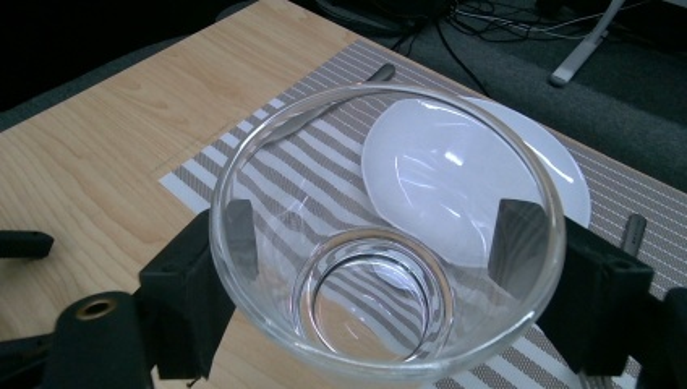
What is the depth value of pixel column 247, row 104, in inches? 14.9in
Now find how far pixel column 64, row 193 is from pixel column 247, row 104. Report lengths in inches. 7.3in
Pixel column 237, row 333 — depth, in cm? 24.7cm
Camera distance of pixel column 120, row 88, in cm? 38.6cm
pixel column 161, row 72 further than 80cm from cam No
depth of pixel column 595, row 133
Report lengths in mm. 1268mm
